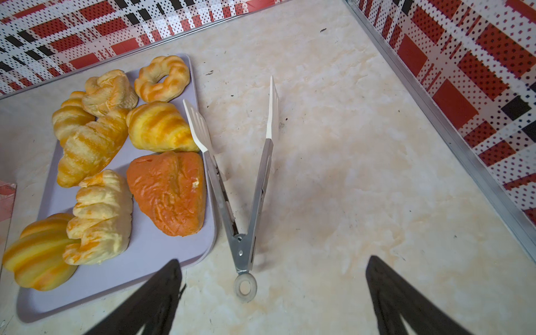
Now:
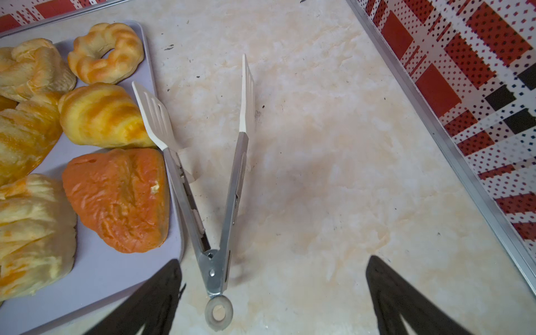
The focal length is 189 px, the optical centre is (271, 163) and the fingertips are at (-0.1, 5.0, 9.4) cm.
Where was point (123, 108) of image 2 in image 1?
[174, 120]
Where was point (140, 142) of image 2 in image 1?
[185, 147]
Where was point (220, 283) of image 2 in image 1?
[247, 262]
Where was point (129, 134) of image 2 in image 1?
[177, 140]
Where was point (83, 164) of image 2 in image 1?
[142, 162]
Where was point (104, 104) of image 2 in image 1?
[161, 117]
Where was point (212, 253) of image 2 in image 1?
[241, 236]
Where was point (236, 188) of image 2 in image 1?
[262, 184]
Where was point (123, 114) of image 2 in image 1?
[174, 125]
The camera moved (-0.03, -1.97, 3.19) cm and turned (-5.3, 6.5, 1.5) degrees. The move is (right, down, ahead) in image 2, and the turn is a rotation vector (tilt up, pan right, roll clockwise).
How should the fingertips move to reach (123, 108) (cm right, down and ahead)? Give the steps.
Same point in image 1: (174, 120)
Lens distortion: small
With the camera's turn undone = (174, 120) rotated by (5.3, -6.5, -1.5) degrees = (141, 101)
Disparity in x = 141 − 123 = 18 px
Pixels from centre = 141 − 271 = -130 px
Depth = (focal length × move right − pixels from centre × move ahead) / disparity = (189 × (-0.03) − (-130) × 3.19) / 18 = (-5.67 − (-414.7)) / 18 = 409.03 / 18 = 22.7 cm
Right of the camera ≈ -18.0 cm
Down from the camera ≈ -6.3 cm
Offset = (right, down, depth) − fingertips = (-18.0, -6.3, 22.7) − (-0.1, 5.0, 9.4) = (-17.9, -11.3, 13.3) cm
Between the fingers? no
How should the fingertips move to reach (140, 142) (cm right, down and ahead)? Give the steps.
Same point in image 1: (185, 147)
Lens distortion: small
With the camera's turn undone = (185, 147) rotated by (5.3, -6.5, -1.5) degrees = (156, 130)
Disparity in x = 156 − 140 = 16 px
Pixels from centre = 156 − 271 = -115 px
Depth = (focal length × move right − pixels from centre × move ahead) / disparity = (189 × (-0.03) − (-115) × 3.19) / 16 = (-5.67 − (-366.85)) / 16 = 361.18 / 16 = 22.6 cm
Right of the camera ≈ -15.9 cm
Down from the camera ≈ -2.4 cm
Offset = (right, down, depth) − fingertips = (-15.9, -2.4, 22.6) − (-0.1, 5.0, 9.4) = (-15.8, -7.4, 13.2) cm
Between the fingers? no
